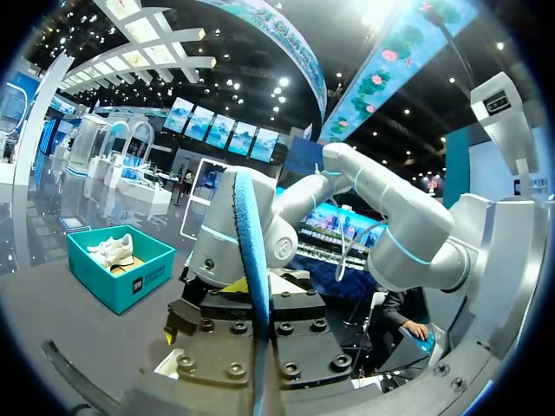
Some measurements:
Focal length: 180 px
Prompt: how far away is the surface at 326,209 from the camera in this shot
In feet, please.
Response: 8.0

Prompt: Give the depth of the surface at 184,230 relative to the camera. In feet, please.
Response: 13.6

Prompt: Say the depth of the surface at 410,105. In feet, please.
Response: 9.7

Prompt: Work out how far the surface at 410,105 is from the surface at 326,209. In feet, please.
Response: 12.0

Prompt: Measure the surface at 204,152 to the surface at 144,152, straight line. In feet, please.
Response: 7.3

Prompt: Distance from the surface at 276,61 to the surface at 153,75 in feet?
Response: 15.5

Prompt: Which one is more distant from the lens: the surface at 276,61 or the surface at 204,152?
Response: surface at 204,152

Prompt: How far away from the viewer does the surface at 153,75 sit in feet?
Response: 14.4

